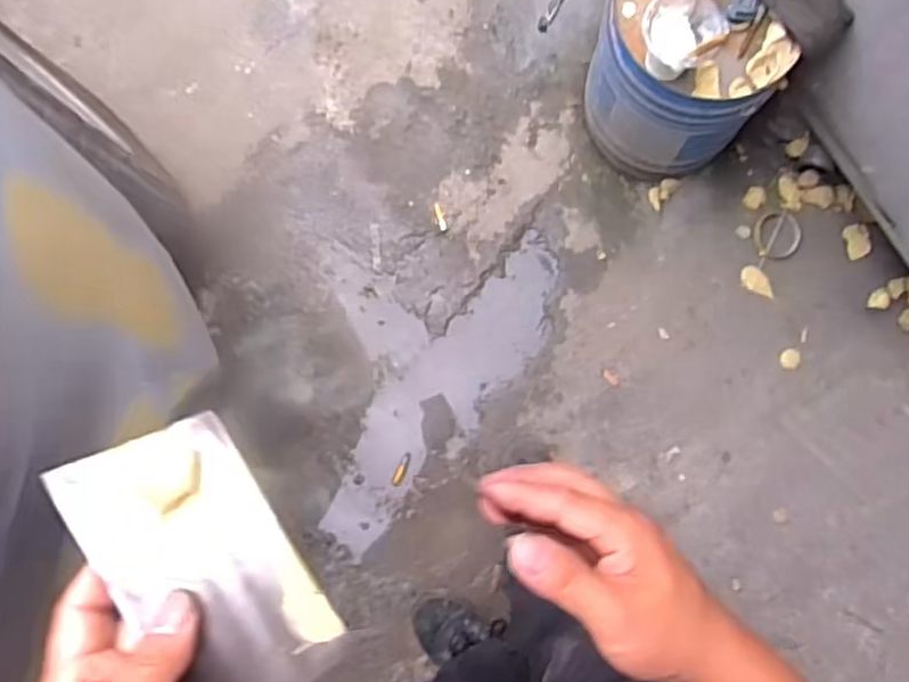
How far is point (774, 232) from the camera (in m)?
1.286
